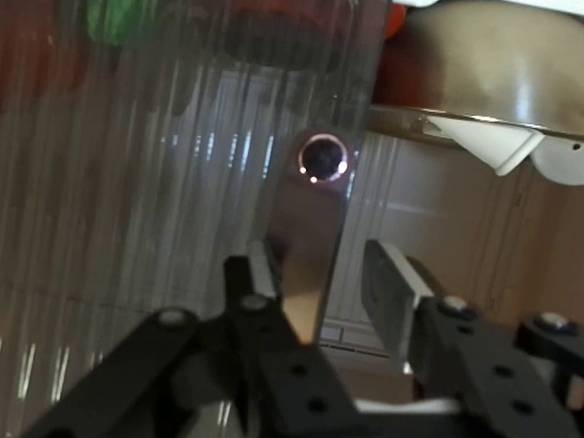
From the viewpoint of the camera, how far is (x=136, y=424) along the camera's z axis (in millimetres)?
91

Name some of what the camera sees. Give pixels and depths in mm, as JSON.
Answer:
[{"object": "metal bowl", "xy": [512, 55], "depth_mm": 297}, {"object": "round copper stud", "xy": [323, 159], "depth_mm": 172}]

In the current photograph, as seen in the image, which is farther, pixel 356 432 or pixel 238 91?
pixel 238 91

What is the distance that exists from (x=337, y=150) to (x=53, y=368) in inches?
4.72

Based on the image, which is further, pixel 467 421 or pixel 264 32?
pixel 264 32

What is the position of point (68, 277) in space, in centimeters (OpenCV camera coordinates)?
(-7.5, 2.0, 17.9)

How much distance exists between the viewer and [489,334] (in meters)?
0.12

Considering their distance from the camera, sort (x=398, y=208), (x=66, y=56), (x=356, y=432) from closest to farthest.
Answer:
(x=356, y=432) < (x=66, y=56) < (x=398, y=208)

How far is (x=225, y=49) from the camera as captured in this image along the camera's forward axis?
17.6 centimetres

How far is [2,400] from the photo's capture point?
18.0 centimetres

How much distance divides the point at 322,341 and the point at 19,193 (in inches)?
14.25

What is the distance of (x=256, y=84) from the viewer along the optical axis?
17.7 centimetres

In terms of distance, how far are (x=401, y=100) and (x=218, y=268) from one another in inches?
6.78

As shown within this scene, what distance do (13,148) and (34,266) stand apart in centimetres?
4.0

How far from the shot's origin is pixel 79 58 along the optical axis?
0.562 feet

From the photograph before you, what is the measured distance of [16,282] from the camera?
0.581ft

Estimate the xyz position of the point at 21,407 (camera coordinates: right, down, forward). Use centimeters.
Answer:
(-9.3, 6.5, 18.1)

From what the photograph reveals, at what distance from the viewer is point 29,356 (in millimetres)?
180
